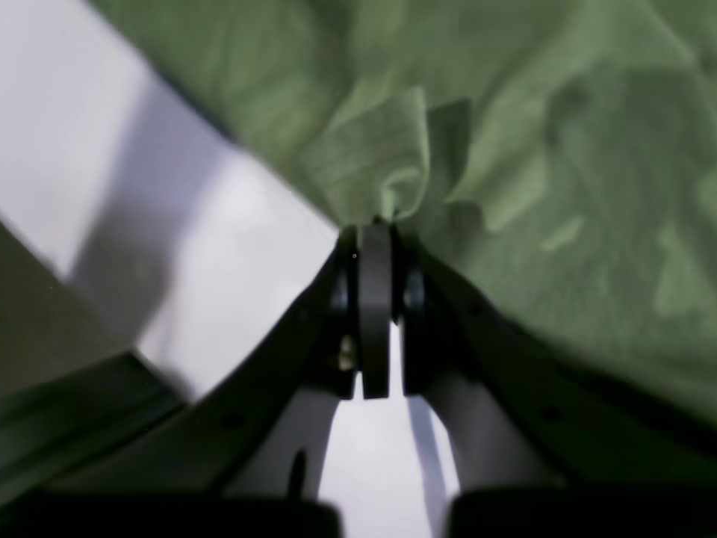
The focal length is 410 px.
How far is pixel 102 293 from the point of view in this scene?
0.246 m

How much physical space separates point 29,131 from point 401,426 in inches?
10.27

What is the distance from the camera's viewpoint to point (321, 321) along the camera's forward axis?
0.264ft

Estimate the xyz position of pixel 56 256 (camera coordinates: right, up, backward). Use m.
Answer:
(-0.177, 0.007, -0.253)

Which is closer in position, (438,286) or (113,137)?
(438,286)

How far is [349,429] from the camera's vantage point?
20.7 centimetres

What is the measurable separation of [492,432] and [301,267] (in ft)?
0.484

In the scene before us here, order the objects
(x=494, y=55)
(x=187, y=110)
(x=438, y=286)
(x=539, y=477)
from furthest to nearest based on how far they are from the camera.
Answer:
(x=187, y=110) → (x=494, y=55) → (x=438, y=286) → (x=539, y=477)

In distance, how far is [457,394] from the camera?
0.253 ft

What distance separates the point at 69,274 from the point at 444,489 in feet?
0.789

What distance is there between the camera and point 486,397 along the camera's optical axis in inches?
2.47

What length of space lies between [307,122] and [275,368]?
14.8 cm

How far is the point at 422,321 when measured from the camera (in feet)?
0.301

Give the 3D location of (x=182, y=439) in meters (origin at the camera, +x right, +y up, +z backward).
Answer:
(-0.023, -0.022, -0.055)

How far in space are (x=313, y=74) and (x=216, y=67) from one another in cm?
4.9

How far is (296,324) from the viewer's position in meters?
0.080

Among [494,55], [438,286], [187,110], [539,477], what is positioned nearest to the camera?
[539,477]

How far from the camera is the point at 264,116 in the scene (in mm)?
197

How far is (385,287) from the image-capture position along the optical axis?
0.306ft

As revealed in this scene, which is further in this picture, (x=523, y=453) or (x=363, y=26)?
(x=363, y=26)

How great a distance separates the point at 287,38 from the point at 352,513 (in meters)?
0.234

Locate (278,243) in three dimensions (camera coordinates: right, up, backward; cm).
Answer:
(-3.8, 1.2, -20.2)
